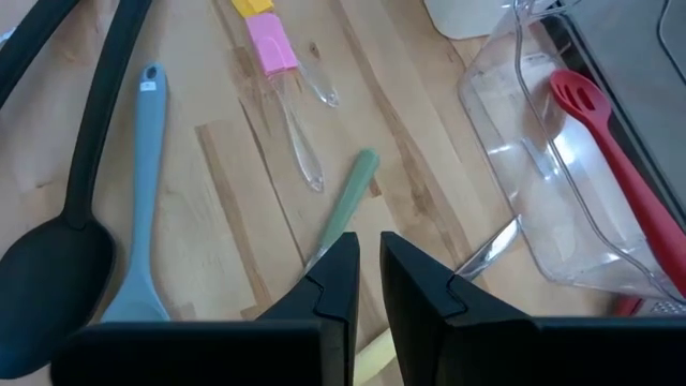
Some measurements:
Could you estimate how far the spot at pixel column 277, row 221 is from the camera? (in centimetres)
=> Approximately 28.8 centimetres.
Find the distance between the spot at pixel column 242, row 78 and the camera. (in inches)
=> The camera is 12.3 inches from the spot at pixel column 242, row 78.
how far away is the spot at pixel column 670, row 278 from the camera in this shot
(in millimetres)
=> Roughly 231 millimetres.
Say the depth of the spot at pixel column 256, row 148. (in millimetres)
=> Depth: 299 millimetres.
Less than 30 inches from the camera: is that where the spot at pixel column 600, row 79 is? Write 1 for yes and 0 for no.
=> 1
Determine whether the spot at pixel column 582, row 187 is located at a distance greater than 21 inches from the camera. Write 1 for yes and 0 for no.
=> 0
